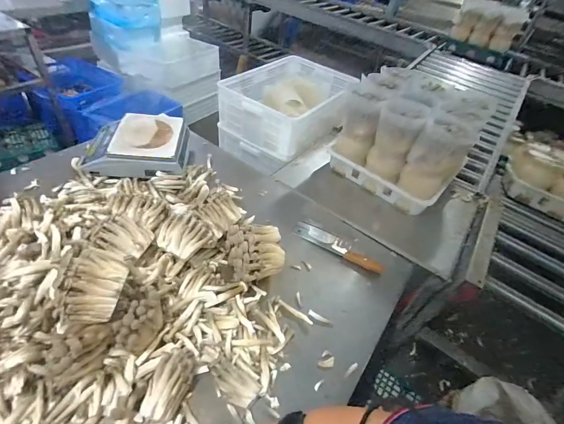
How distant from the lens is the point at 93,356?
57.9 centimetres

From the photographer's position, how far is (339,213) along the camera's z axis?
1.258 m

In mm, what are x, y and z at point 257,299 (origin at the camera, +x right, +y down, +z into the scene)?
(-63, 222, 782)

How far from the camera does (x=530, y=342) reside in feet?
3.457

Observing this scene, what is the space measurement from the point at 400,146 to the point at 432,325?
31.55 inches

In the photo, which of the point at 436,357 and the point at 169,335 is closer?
the point at 169,335

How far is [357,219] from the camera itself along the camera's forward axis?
1.244 metres

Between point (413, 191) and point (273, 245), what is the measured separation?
0.589 metres

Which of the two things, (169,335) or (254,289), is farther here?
(254,289)

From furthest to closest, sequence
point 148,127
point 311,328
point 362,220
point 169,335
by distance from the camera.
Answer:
point 362,220
point 148,127
point 311,328
point 169,335

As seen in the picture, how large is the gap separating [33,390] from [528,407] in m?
1.421

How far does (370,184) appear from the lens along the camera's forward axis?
3.882 feet

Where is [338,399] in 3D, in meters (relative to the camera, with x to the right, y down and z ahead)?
(0.121, 0.398, 0.654)

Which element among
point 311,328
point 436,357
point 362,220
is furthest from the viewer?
point 436,357

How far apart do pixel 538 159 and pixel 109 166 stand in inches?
70.48

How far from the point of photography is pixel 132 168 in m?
1.009

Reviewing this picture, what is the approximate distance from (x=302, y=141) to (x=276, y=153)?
122mm

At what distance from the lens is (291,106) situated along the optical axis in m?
1.404

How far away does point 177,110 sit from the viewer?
2350 millimetres

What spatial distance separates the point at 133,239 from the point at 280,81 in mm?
1194

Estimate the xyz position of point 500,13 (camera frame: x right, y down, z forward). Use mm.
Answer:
(1381, -1256, 1943)

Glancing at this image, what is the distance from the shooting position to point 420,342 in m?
1.420
